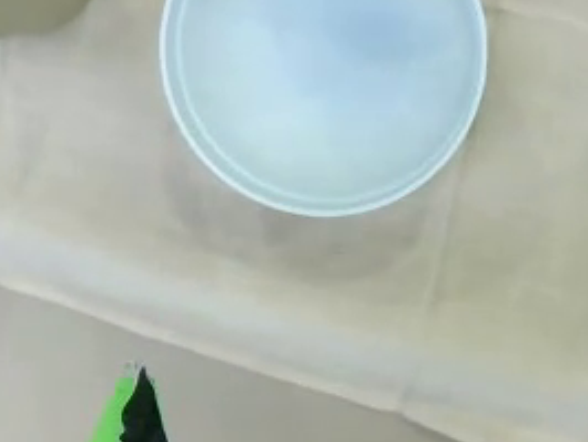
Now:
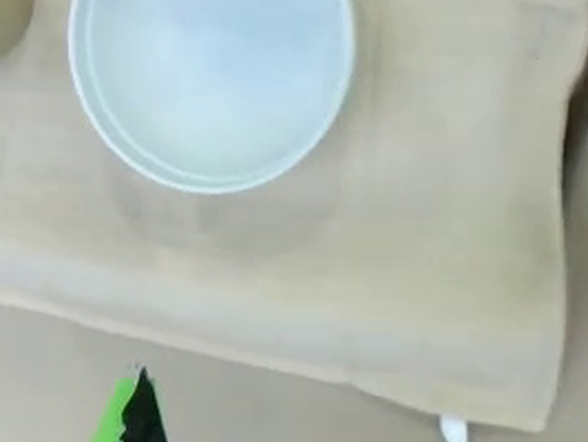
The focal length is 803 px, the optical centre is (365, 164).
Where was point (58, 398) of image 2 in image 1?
[72, 397]
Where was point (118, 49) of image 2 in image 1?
[210, 44]
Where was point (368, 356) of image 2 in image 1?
[423, 388]
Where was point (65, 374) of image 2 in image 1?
[83, 373]
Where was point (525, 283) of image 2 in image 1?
out of view
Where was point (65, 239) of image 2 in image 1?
[108, 236]
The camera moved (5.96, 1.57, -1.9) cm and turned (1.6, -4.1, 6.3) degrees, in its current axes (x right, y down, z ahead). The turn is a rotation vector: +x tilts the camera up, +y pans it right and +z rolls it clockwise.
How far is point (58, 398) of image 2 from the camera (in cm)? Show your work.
Match in image 1: (72, 397)
Lens distortion: too large to triangulate
Depth ≈ 40.5 cm
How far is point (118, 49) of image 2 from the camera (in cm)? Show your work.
Match in image 1: (210, 44)
Lens distortion: too large to triangulate
Depth ≈ 31.2 cm
